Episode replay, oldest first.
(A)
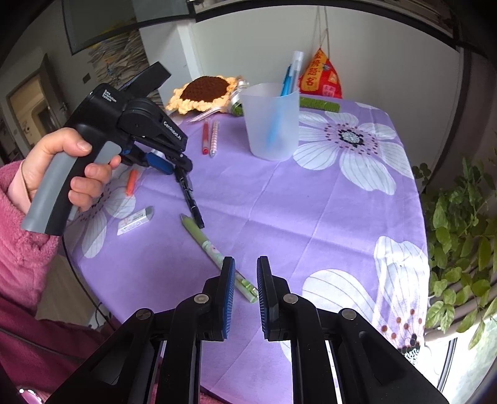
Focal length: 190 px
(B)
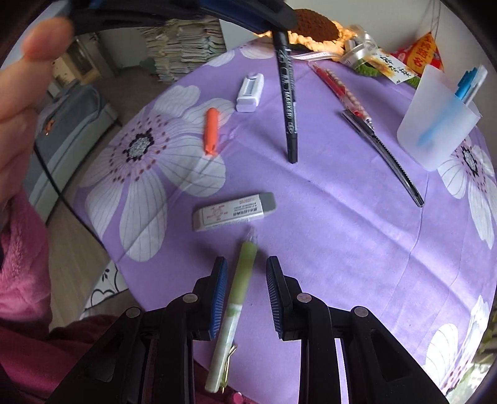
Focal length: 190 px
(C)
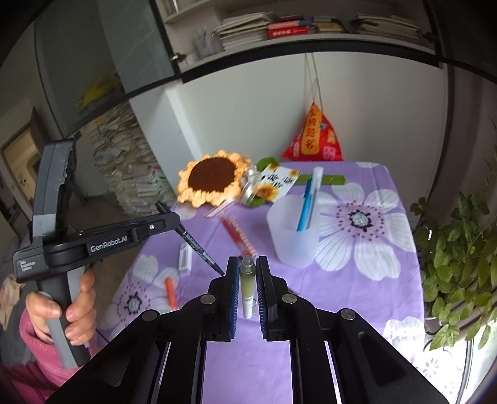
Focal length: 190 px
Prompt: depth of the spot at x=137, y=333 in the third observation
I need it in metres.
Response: 0.05 m

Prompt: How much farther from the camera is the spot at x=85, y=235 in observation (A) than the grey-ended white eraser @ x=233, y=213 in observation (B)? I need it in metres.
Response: 0.09 m

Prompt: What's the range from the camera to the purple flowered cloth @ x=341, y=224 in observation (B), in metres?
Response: 0.13 m

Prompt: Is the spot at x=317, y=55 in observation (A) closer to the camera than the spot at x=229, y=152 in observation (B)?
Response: No

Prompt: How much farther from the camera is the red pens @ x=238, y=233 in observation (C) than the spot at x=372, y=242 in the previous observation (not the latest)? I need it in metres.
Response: 0.26 m

